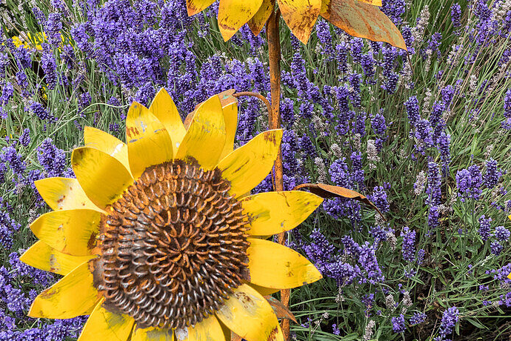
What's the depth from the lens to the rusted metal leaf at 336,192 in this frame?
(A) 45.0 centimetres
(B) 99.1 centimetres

(B)

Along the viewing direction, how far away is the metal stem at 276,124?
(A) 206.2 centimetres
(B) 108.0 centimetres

(B)

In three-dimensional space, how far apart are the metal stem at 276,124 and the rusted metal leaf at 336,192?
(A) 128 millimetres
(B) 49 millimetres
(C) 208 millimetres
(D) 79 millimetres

(A)

